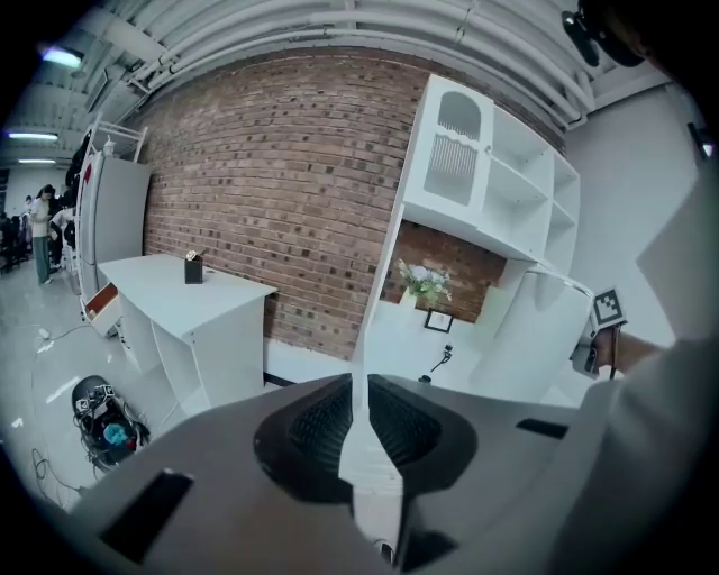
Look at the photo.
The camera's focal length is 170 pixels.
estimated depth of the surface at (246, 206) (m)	0.91
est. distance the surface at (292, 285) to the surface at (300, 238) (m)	0.29
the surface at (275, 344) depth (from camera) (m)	1.10
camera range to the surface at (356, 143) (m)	0.80
